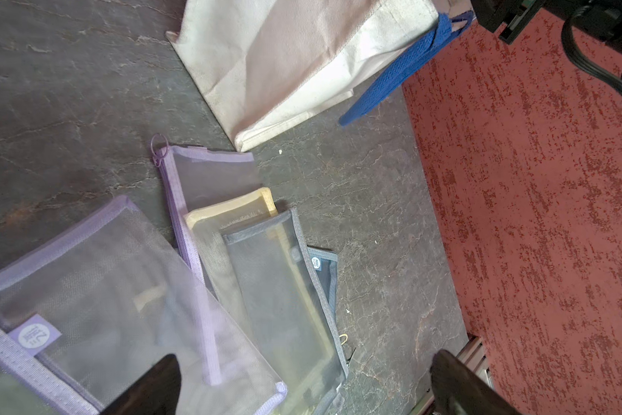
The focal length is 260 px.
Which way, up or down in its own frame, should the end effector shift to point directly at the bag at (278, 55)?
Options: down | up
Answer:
up
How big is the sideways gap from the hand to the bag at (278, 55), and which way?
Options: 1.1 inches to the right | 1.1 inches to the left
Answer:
1.1 inches to the left
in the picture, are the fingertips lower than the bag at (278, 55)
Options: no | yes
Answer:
yes
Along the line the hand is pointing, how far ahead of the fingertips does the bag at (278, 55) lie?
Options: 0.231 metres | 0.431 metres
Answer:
0.231 metres
